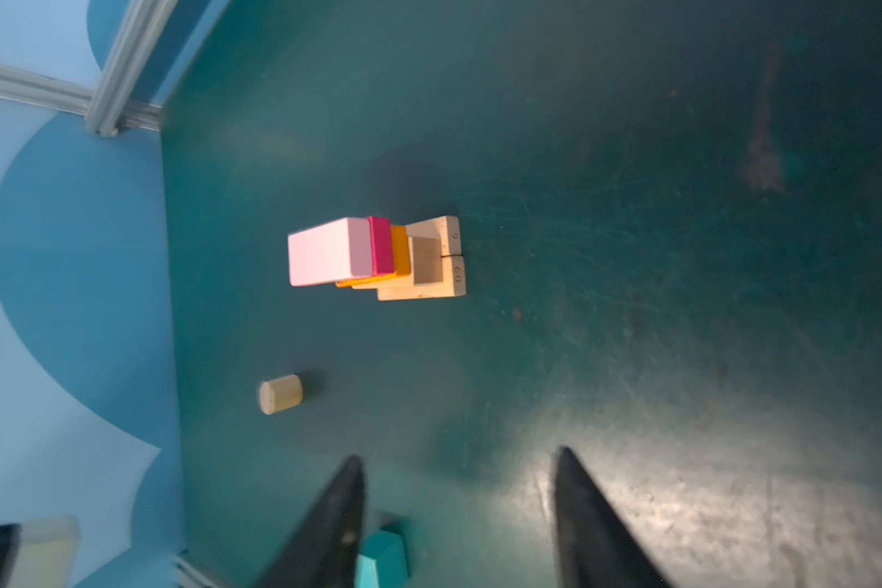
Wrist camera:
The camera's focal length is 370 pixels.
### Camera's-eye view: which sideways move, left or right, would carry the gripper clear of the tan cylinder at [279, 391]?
right

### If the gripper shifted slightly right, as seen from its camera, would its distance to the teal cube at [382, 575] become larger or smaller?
larger

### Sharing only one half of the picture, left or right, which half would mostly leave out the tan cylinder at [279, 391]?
right

